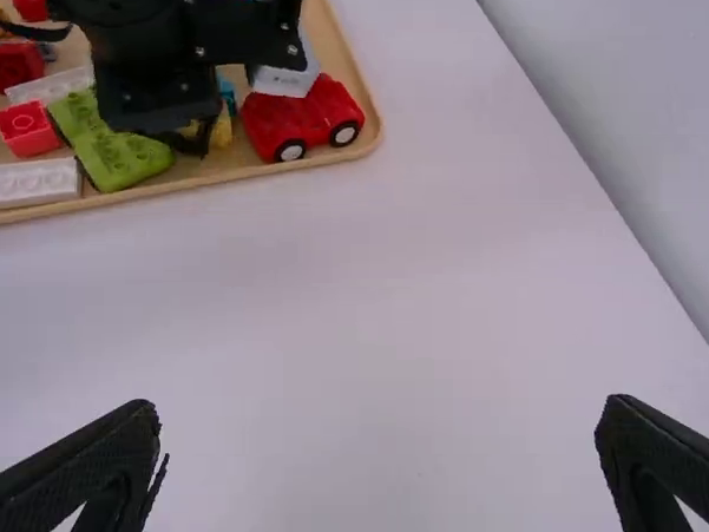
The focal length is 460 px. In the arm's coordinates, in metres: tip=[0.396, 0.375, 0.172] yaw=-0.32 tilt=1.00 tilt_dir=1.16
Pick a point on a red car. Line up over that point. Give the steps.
Red car: pixel (302, 119)
Spot straight below the gripper: (335, 493)
Gap right in the image ≈ -0.040 m
Gap up in the image ≈ 0.260 m
Image right, in the arm's axes = (cos(yaw), sin(yaw)) = (cos(-0.32), sin(-0.32)) = (0.949, -0.315)
Image up, in the arm's axes = (-sin(yaw), cos(yaw)) = (0.315, 0.949)
Move = gap right × image right + gap up × image up = -0.040 × (0.949, -0.315) + 0.260 × (0.315, 0.949) = (0.044, 0.259) m
Target = tip + move = (0.396, 0.375) + (0.044, 0.259) = (0.440, 0.634) m
Length of the move = √(0.044² + 0.259²) = 0.263 m
Lined up to begin with (within 0.02 m)? 0.263 ≥ 0.02, so no
